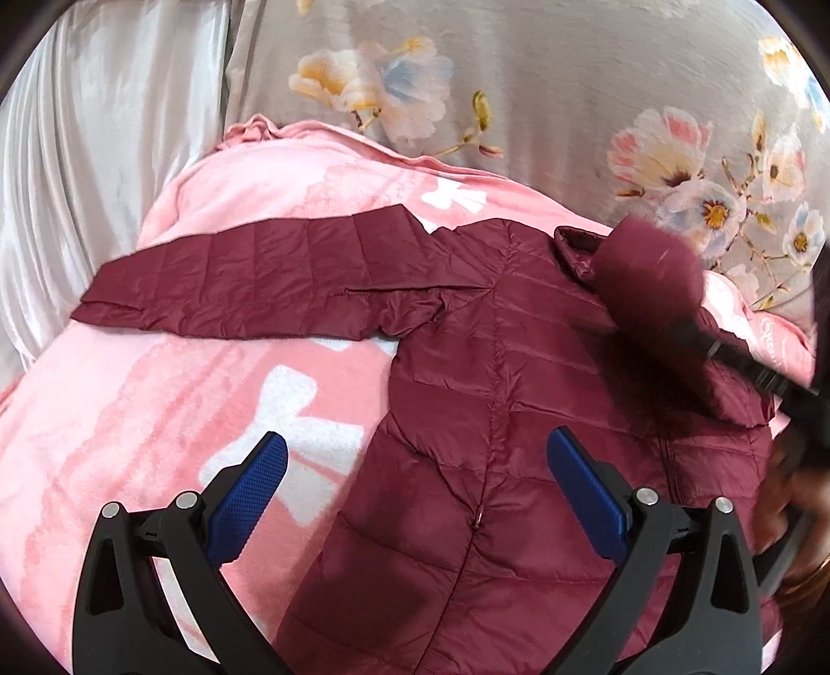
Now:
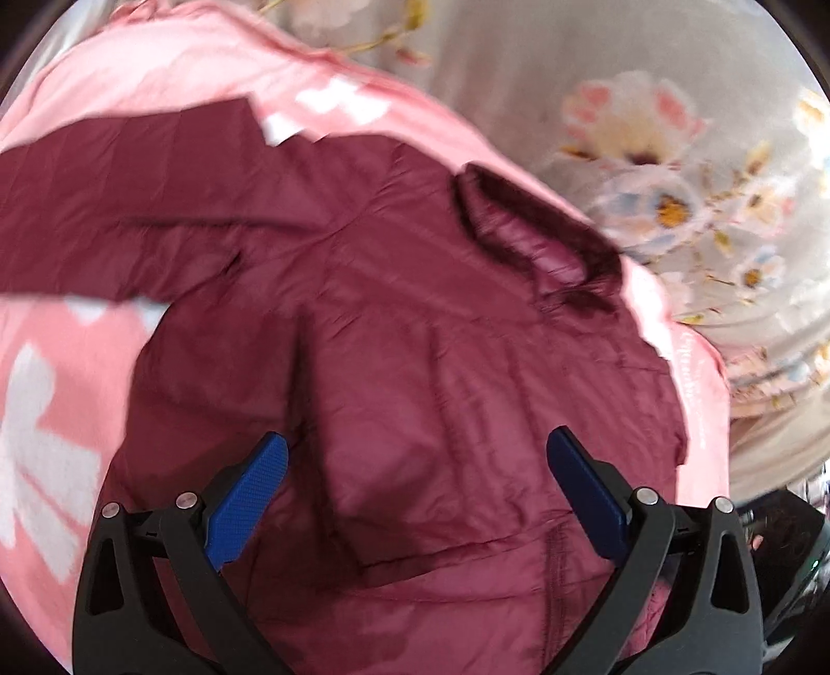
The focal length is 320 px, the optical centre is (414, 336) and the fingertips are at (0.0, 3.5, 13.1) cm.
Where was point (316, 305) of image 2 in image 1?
[495, 331]
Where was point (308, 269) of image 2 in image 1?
[484, 311]
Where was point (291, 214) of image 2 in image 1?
[463, 280]
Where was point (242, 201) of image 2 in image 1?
[431, 274]
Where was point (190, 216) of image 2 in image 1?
[401, 286]
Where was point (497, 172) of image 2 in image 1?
[577, 230]
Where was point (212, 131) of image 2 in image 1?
[388, 230]
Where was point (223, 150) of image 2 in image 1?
[403, 243]
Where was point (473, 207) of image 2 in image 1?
[569, 258]
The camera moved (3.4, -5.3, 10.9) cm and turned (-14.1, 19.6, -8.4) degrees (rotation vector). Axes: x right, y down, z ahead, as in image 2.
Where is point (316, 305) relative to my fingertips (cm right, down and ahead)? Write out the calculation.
In image 1: (495, 331)
Lens distortion: too large to triangulate
Estimated depth ≈ 16.2 cm
Right of the camera ≈ -5.2 cm
Down from the camera ≈ -1.7 cm
From the fingertips = (right, down, depth) - fingertips = (-5.2, -1.7, 16.2) - (0.0, 3.5, 13.1) = (-5.2, -5.2, 3.1) cm
Between the fingers? no
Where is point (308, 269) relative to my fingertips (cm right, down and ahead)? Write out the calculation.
In image 1: (484, 311)
Lens distortion: too large to triangulate
Estimated depth ≈ 17.0 cm
Right of the camera ≈ -6.0 cm
Down from the camera ≈ -3.8 cm
From the fingertips = (right, down, depth) - fingertips = (-6.0, -3.8, 17.0) - (0.0, 3.5, 13.1) = (-6.0, -7.3, 3.9) cm
Between the fingers? no
